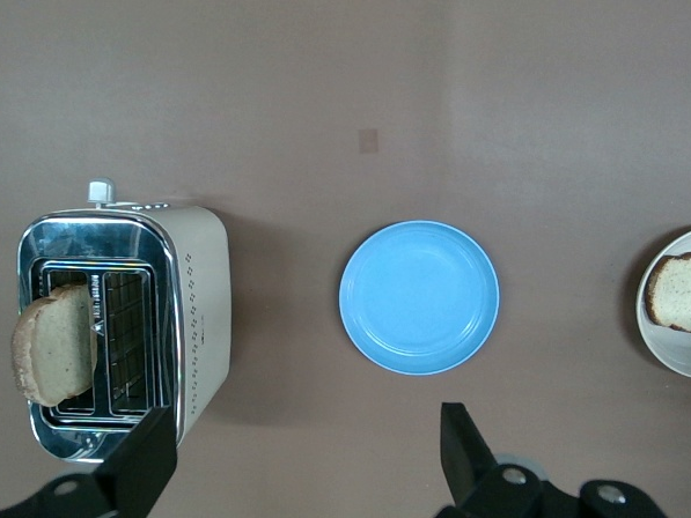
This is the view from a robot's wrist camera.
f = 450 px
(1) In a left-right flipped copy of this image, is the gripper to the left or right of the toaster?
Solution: left
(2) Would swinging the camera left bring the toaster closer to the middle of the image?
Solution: yes
